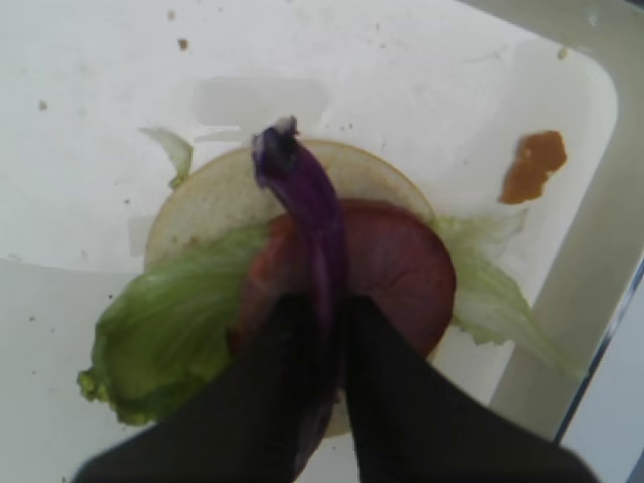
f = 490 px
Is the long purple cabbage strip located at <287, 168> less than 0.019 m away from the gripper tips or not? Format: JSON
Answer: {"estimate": false}
